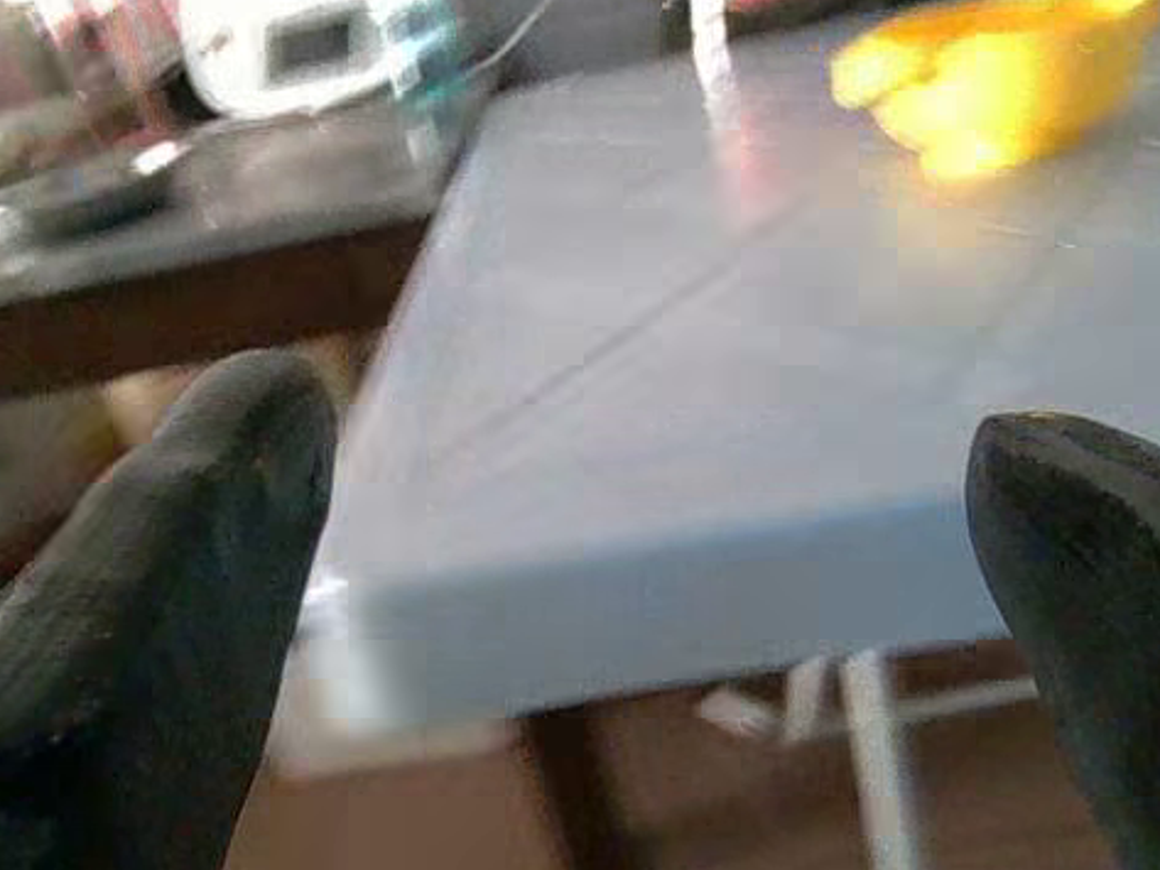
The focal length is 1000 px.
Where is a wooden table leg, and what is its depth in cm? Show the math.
Location: (592, 841)
Edge pixels: (542, 814), (612, 792)
Span in the image = sqrt((612 - 542)**2 + (814 - 792)**2) = 73 px
Real span ~ 6.9 cm
Distance = focal length * real span / span in the image = 1000 * 6.9 / 73 = 94.5 cm
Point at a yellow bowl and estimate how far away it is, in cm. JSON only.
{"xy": [989, 82], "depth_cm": 39.4}
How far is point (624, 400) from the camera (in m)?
0.27
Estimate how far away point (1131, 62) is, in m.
0.40
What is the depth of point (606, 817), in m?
0.93
